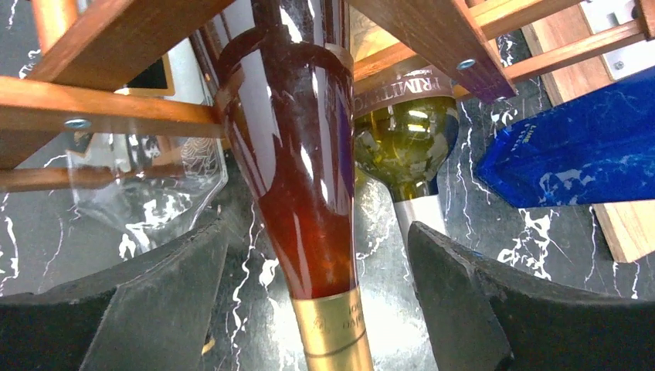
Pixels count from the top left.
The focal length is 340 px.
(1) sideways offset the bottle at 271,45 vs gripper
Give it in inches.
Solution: 0.6 in to the left
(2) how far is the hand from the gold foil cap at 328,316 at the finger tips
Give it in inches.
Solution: roughly 1.5 in
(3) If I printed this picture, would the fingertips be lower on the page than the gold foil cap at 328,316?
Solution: no
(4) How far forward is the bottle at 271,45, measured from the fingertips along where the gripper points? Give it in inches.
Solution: roughly 1.3 in
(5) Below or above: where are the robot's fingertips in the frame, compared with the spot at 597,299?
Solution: above
